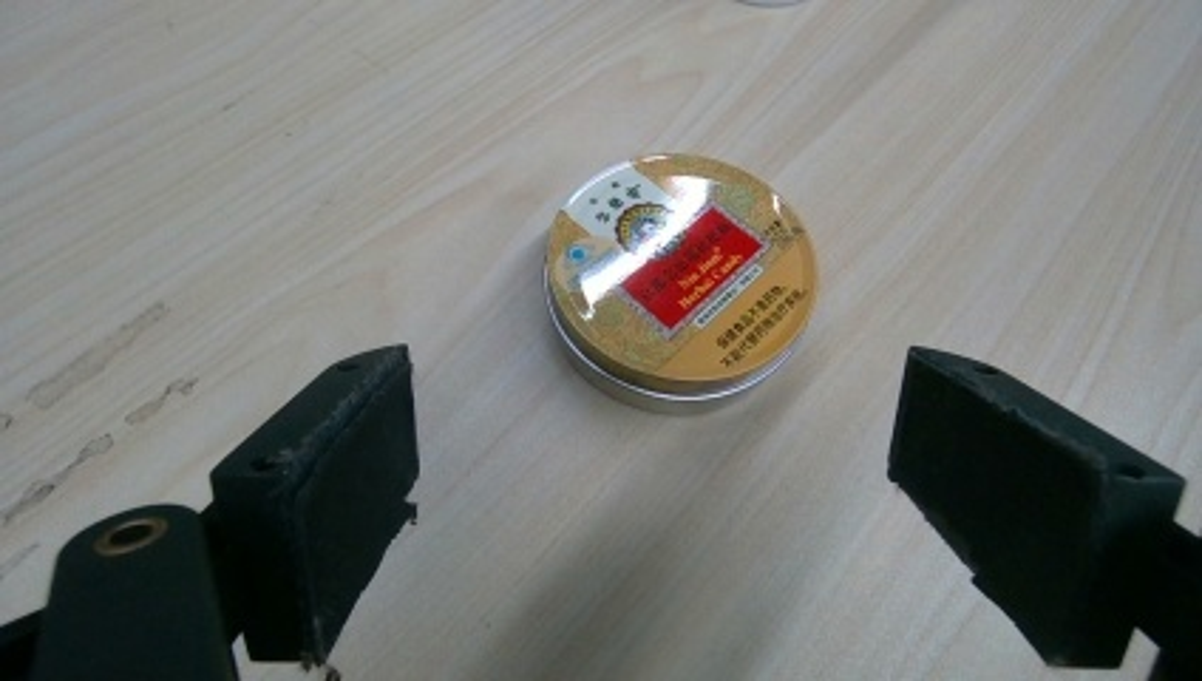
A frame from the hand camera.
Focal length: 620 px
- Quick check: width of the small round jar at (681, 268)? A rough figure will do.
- about 7 cm
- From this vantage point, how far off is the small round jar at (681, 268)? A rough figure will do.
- about 16 cm
